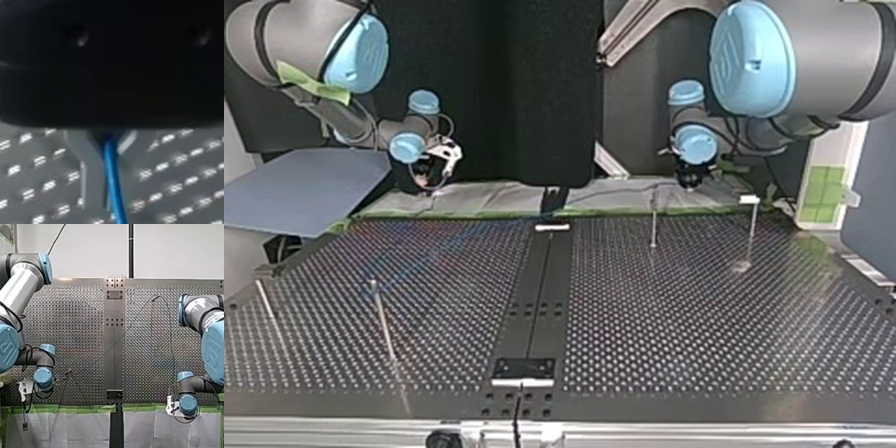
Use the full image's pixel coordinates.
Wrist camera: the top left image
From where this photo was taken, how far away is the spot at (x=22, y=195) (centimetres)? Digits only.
27.1
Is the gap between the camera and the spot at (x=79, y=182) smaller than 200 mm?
no
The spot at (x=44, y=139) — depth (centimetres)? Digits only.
28.8
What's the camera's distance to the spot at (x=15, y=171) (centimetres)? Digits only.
27.3
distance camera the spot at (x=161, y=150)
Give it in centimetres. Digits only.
32.1
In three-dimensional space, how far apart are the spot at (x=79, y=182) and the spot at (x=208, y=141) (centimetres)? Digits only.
9.5
